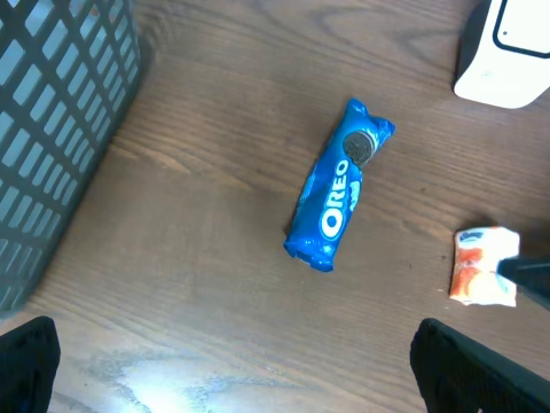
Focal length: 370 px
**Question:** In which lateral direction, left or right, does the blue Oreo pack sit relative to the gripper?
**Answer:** right

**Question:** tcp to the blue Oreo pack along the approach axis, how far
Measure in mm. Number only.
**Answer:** 282

